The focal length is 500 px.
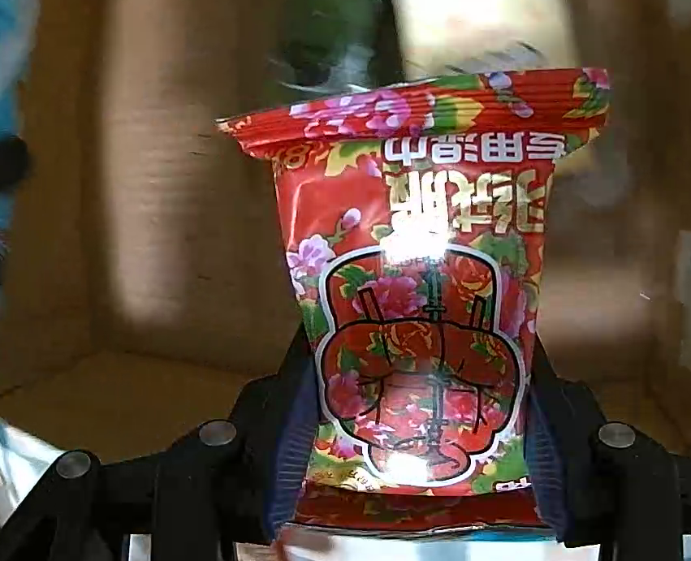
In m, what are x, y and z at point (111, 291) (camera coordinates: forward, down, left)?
(0.293, 0.011, 0.148)

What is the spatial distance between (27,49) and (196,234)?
0.495 feet

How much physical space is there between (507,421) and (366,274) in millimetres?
44

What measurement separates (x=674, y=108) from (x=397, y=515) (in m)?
0.181

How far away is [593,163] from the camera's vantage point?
0.198m

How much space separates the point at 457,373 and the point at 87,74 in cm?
29.3

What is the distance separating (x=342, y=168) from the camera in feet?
0.310

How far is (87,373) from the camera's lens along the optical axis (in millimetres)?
267

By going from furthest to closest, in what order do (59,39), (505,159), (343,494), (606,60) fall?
(59,39), (606,60), (343,494), (505,159)

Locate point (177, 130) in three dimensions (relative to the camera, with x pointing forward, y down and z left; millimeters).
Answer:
(259, -80, 95)

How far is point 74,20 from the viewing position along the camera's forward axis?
249 millimetres

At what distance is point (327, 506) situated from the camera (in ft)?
0.389

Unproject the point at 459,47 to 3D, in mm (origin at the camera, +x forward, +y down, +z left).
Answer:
(163, -84, -40)

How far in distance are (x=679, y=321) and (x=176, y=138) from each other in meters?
0.264

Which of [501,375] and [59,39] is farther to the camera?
[59,39]

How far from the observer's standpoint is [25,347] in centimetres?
24.4

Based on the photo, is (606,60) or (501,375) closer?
(501,375)

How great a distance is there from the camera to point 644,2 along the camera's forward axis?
0.566ft

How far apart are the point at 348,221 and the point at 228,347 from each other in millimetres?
194

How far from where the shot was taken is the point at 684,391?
15.9cm

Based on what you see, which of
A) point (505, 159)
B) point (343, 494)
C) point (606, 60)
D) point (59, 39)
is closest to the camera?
point (505, 159)

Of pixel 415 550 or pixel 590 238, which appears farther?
pixel 415 550

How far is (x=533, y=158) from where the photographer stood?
0.085 m
